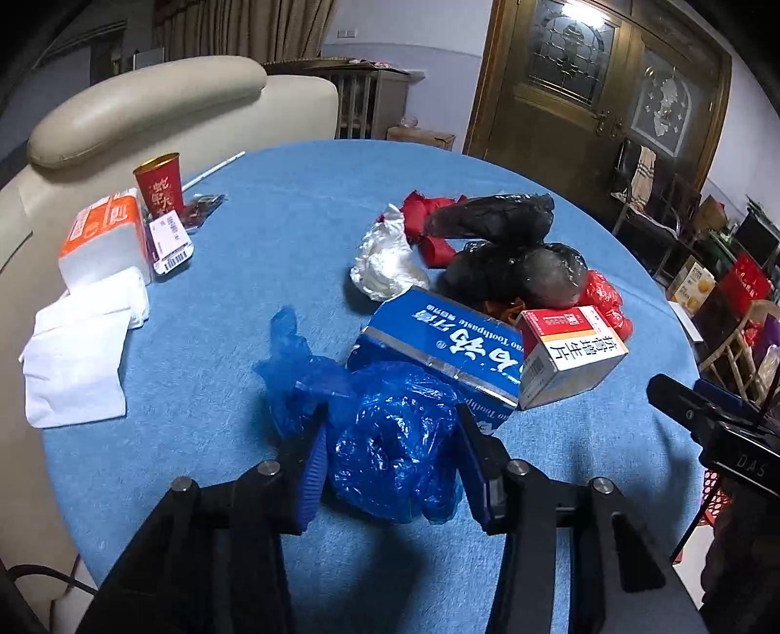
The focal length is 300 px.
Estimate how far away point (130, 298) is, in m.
0.179
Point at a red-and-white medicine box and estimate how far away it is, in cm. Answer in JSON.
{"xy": [571, 351], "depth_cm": 15.9}
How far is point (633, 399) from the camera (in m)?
0.196
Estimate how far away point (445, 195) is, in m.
0.411
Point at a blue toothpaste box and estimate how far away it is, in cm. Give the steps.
Pixel: (439, 351)
Edges: (370, 319), (521, 390)
Apparent span = √((521 − 370)² + (390 − 319)²) = 167 px
Physical span ≈ 9.3 cm
Depth = focal length × physical span / apparent span = 300 × 9.3 / 167 = 16.7 cm
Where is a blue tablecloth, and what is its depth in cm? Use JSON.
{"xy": [273, 234], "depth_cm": 29.5}
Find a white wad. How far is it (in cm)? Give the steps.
Pixel: (385, 264)
Edges: (350, 271), (410, 246)
Apparent span = √((410 − 350)² + (271 − 246)²) = 65 px
Physical span ≈ 5.1 cm
Depth = focal length × physical span / apparent span = 300 × 5.1 / 65 = 23.5 cm
